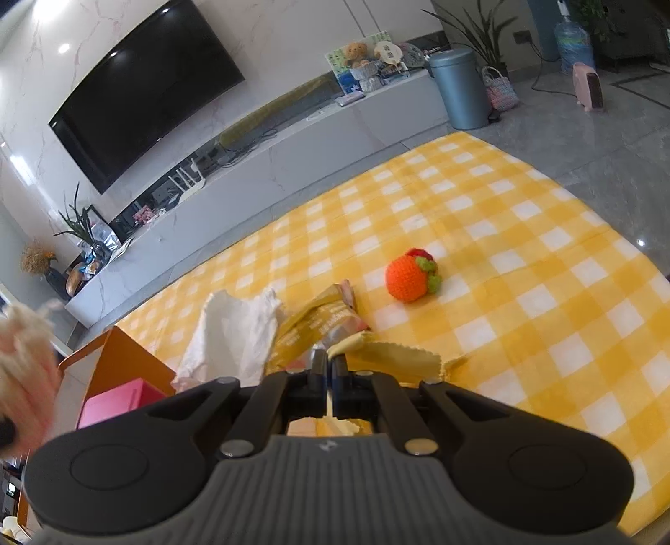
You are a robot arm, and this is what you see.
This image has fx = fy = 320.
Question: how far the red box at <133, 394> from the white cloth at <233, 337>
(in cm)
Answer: 11.9 cm

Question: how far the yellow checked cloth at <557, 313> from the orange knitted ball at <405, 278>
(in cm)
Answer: 13.6 cm

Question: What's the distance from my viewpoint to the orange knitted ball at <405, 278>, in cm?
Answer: 27.0 cm

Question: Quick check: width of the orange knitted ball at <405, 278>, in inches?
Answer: 1.4 in

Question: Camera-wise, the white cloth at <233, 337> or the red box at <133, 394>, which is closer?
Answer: the red box

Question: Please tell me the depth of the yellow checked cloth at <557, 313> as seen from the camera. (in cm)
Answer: 20.3 cm

